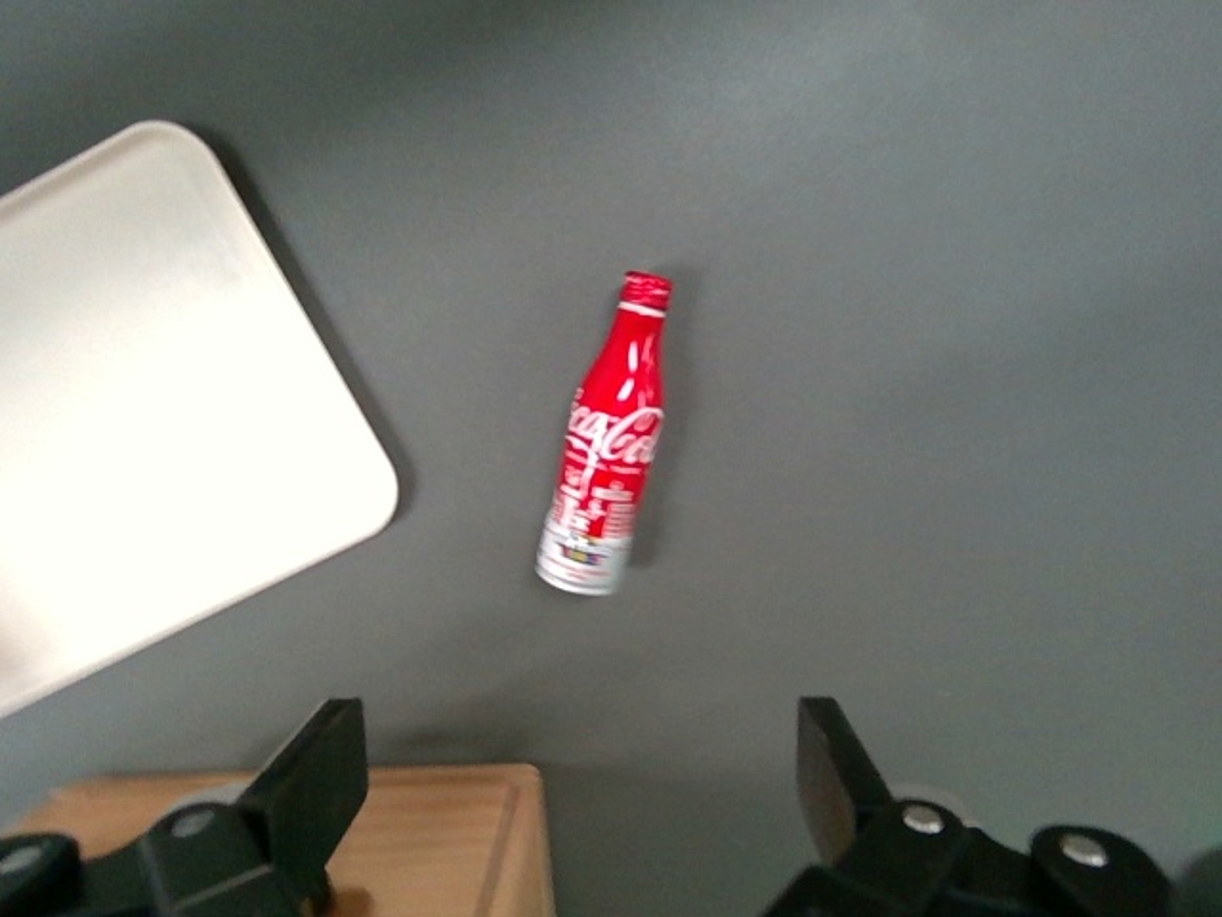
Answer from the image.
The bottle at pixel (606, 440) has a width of 5.3 cm.
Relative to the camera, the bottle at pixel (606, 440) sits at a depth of 40.9 cm.
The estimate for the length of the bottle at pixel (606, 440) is 18.6 cm.
